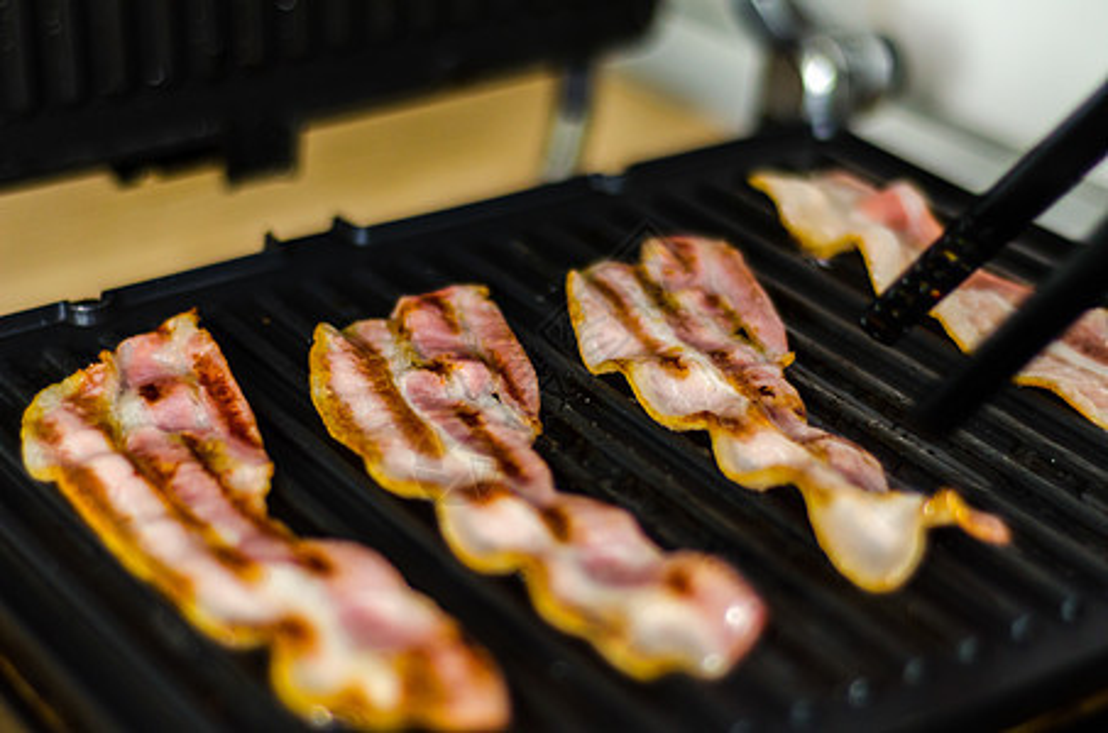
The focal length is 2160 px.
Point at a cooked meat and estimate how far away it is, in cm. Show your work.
Position in the image: (502, 487)
Edge pixels: (321, 326), (722, 673)
Apparent span = √((722 − 321)² + (673 − 326)²) = 530 px
Physical span ≈ 14.0 cm
Depth = focal length × physical span / apparent span = 2160 × 14.0 / 530 = 57.1 cm
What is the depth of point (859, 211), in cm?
71.7
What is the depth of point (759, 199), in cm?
73.8
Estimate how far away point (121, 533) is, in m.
0.541
